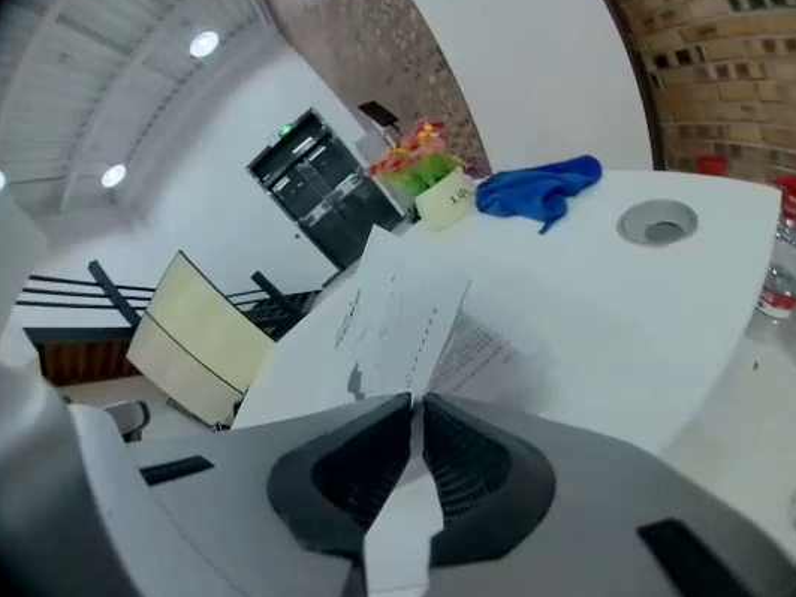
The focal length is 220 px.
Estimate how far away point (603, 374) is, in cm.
9.6
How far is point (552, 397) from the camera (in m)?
0.108
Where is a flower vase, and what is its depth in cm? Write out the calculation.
Position in the image: (445, 202)
Opposite edges: (422, 219), (471, 184)
Size in the image = √((471 − 422)² + (219 − 184)²) = 60 px
Actual size ≈ 11.1 cm
Depth = focal length × actual size / size in the image = 220 × 11.1 / 60 = 40.7 cm
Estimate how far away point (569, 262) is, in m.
0.163
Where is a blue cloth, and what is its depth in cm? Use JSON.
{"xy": [534, 192], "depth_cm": 23.2}
